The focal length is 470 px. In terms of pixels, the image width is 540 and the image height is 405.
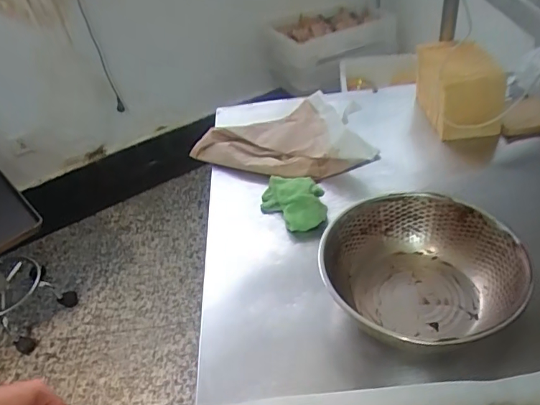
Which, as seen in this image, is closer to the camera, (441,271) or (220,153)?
(441,271)

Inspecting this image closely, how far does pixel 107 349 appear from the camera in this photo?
168.4 centimetres

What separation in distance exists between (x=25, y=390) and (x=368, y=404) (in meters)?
0.35

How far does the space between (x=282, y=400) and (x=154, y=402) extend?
1.10 metres

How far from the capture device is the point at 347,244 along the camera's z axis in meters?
0.69

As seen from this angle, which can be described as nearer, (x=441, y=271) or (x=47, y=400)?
(x=47, y=400)

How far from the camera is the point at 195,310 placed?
5.822 ft

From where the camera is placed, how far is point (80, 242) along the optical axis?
2235 mm

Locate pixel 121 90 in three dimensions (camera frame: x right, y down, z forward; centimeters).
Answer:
(-73.0, -55.0, 235.7)

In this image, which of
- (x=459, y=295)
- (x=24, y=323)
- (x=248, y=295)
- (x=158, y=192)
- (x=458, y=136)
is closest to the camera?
(x=459, y=295)

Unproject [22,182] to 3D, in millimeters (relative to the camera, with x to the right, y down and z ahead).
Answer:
(-1194, -99, 2324)

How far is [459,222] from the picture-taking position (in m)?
0.68

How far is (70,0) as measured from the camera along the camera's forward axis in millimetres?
2038

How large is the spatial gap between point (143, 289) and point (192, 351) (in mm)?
408

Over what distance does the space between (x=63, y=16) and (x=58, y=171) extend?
2.545ft

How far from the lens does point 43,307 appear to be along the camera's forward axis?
186.9 centimetres

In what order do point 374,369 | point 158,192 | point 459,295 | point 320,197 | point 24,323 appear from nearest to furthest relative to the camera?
point 374,369
point 459,295
point 320,197
point 24,323
point 158,192

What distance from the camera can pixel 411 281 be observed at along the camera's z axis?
666 millimetres

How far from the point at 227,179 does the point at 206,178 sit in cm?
156.4

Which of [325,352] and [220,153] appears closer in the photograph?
[325,352]

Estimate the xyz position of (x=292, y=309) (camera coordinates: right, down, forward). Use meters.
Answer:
(0.032, 0.150, 0.662)

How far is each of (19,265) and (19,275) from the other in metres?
0.12

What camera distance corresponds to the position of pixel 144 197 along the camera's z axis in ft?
7.85
